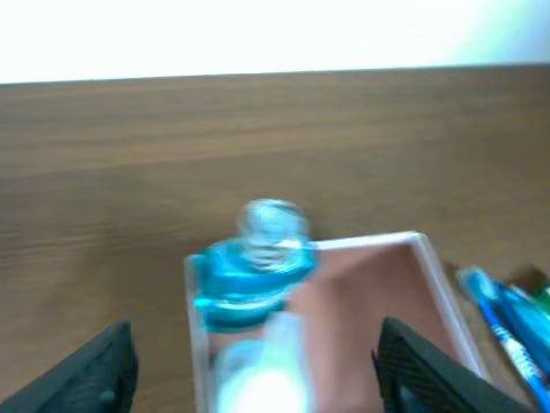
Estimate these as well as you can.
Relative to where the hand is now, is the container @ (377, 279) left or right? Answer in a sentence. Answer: With respect to the fingers, the container @ (377, 279) is located on the right.
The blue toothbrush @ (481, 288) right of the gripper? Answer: yes
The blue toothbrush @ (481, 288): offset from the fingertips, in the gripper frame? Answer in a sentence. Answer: In the end effector's own frame, reaching the blue toothbrush @ (481, 288) takes a move of 0.229 m right, 0.172 m down and 0.236 m forward.
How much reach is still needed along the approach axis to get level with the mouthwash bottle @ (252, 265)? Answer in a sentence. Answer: Looking down the gripper's axis, the fingertips are behind the mouthwash bottle @ (252, 265) by 0.113 m.
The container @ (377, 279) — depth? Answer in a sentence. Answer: The z-distance from the camera to the container @ (377, 279) is 0.379 m.
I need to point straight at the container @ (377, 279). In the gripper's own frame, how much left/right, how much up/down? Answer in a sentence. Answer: The alignment correction needed for the container @ (377, 279) in the tool frame is 0.120 m right and 0.161 m down.
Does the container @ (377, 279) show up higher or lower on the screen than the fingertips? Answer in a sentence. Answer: The container @ (377, 279) is higher in the photo.
